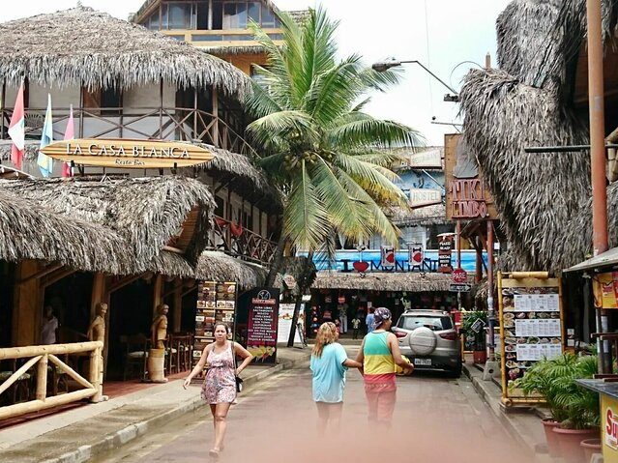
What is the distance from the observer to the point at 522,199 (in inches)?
473

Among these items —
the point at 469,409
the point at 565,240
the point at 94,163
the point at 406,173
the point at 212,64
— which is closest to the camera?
the point at 565,240

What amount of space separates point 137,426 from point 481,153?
7.40 m

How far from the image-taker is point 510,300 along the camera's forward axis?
11.1 meters

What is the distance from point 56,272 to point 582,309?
37.4 ft

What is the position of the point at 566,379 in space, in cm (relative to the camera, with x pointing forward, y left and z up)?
(772, -275, -158)

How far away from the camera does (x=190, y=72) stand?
1968 cm

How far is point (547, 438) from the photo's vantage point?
25.5 feet

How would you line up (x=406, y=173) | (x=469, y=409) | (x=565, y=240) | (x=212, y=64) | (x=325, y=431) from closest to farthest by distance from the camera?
1. (x=325, y=431)
2. (x=565, y=240)
3. (x=469, y=409)
4. (x=212, y=64)
5. (x=406, y=173)

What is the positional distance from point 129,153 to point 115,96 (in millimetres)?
5671

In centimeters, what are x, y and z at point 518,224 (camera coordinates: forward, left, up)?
(1238, -359, 12)

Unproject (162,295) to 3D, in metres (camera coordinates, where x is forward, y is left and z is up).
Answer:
(17.79, 3.61, -1.58)

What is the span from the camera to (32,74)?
19.6 metres

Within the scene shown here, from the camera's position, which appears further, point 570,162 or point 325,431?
point 570,162

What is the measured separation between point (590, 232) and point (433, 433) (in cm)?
357

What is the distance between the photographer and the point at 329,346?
8.07 m

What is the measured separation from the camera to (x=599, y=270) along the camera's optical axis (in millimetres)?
6923

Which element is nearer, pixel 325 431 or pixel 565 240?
pixel 325 431

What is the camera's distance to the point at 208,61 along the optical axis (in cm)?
2030

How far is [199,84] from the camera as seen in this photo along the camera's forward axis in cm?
2003

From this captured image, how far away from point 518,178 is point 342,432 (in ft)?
17.8

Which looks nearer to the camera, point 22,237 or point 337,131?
point 22,237

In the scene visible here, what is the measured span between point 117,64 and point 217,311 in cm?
764
